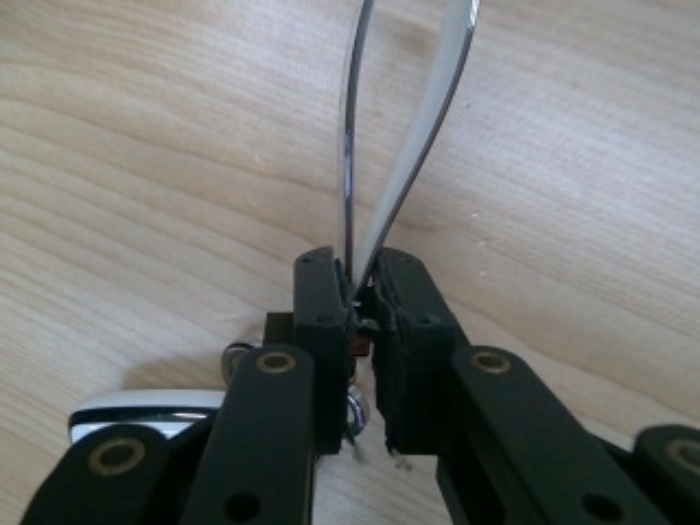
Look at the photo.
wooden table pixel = (29, 184)
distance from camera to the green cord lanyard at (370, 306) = can't see any green cord lanyard
